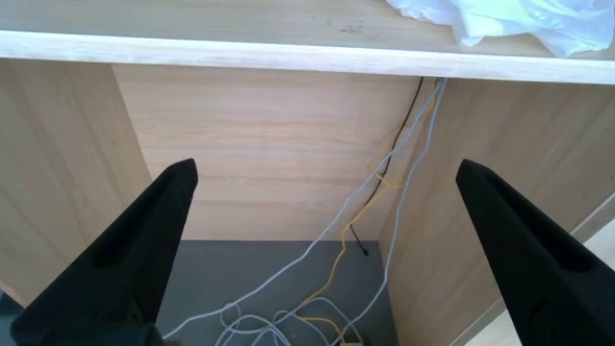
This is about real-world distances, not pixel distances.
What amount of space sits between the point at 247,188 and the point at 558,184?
0.737m

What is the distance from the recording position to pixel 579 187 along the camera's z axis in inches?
17.19

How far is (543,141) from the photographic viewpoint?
492 millimetres

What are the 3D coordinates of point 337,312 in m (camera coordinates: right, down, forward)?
(0.088, 0.421, 1.031)

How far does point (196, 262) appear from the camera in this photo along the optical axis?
42.80 inches

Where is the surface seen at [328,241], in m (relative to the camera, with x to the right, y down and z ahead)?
(0.067, 0.234, 1.169)

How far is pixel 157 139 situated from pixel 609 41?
2.764ft

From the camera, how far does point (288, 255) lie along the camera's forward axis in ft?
3.700

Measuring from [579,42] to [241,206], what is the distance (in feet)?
3.006

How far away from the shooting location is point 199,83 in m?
0.763

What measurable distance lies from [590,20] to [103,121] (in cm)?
75.6

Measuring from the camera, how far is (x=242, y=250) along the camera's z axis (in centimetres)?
112.5

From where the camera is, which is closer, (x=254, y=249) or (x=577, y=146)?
(x=577, y=146)

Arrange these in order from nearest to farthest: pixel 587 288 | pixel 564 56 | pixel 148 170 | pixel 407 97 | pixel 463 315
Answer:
pixel 587 288, pixel 564 56, pixel 463 315, pixel 407 97, pixel 148 170

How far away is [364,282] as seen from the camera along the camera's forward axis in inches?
43.06

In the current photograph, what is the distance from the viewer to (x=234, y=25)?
0.259 metres

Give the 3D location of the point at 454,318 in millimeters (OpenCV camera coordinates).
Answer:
(303, 302, 710)

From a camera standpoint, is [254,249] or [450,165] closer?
[450,165]

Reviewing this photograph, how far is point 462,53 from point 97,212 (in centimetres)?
68.8

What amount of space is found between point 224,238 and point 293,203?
0.290 m

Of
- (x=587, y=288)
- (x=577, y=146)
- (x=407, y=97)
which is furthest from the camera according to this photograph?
(x=407, y=97)

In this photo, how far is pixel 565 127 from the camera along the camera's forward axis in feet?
1.503
